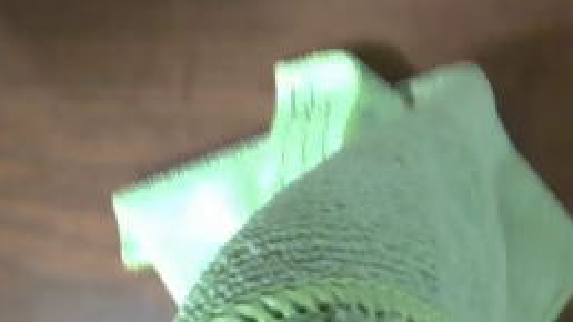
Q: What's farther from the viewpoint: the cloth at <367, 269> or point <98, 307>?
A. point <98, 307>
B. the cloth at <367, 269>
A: A
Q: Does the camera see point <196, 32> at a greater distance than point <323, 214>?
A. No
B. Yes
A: B
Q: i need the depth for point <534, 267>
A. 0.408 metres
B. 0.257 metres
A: B
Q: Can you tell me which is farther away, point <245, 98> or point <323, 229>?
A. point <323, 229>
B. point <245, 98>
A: B
